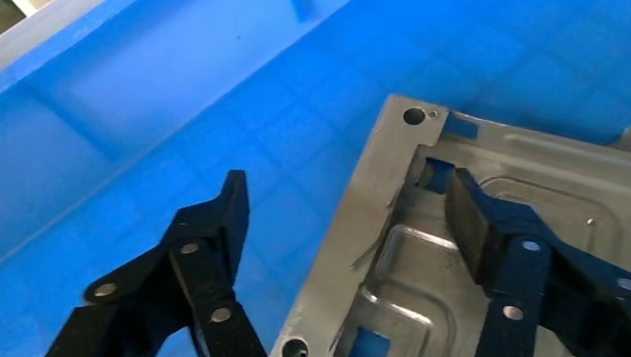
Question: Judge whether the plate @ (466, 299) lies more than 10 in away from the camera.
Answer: nope

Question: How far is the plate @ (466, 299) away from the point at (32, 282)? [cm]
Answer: 22.1 cm

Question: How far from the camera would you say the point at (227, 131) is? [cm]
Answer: 25.8 cm

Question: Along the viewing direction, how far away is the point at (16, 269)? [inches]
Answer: 9.7 in

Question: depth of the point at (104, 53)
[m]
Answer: 0.213 m

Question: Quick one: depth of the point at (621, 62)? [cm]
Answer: 21.5 cm

